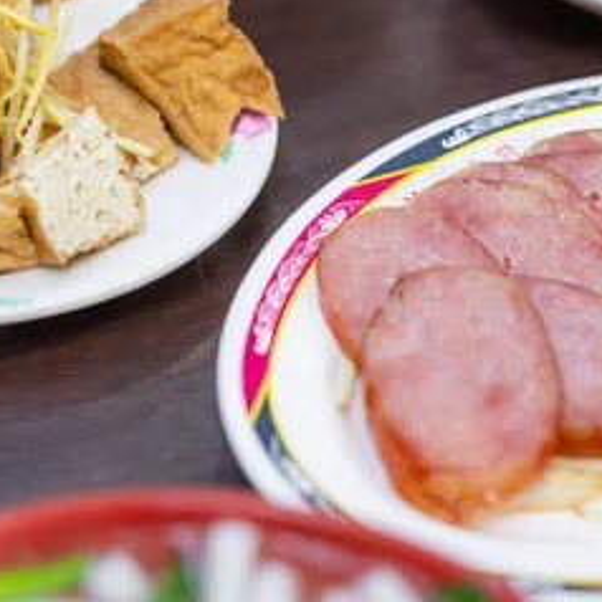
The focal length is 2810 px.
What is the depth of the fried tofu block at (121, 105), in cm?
63.3
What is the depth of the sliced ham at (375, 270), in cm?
56.8
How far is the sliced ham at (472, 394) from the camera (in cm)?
53.3
